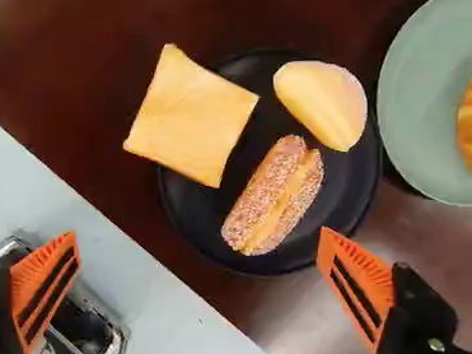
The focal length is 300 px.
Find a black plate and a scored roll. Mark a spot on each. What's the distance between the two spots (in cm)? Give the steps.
Black plate: at (195, 208), depth ≈ 34.4 cm
Scored roll: at (283, 186), depth ≈ 29.9 cm
Offset in the image plane ≈ 9.1 cm
Depth offset = 34.4 − 29.9 = 4.5 cm
Total distance = √(offset in the image plane² + depth offset²) = √(9.1² + 4.5²) = 10.2 cm
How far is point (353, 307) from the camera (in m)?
0.142
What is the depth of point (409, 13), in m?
0.339
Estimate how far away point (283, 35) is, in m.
0.334
